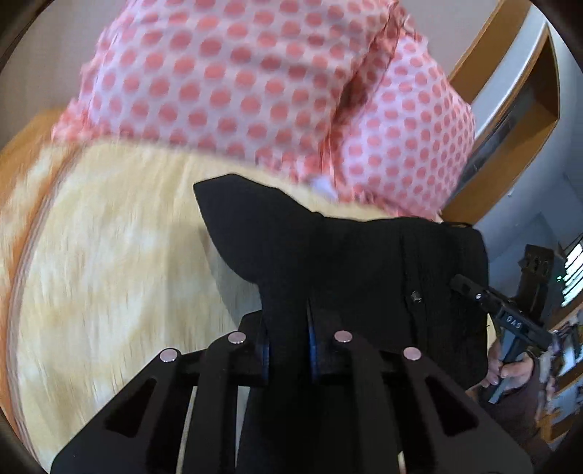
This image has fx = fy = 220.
depth from camera for the yellow patterned bedspread @ (109, 273)
No need to be exact. -> About 6 inches
Say which is more distant from the camera: the spot at (474, 294) or the spot at (273, 151). -> The spot at (273, 151)
Checking: how far is the spot at (112, 317) from my camera right now? No need to be exact. -> About 5 inches
What distance separates the spot at (219, 318) from the camera? No need to be exact. -> About 7 inches
Which one is more in the foreground, the spot at (229, 272) or the spot at (311, 157)? -> The spot at (229, 272)
I want to know how far the spot at (112, 317) is from the spot at (219, 318). No need to be exact. -> About 4 inches
So is the spot at (122, 372) further from the camera than 8 inches, would you say? Return a boolean. -> False
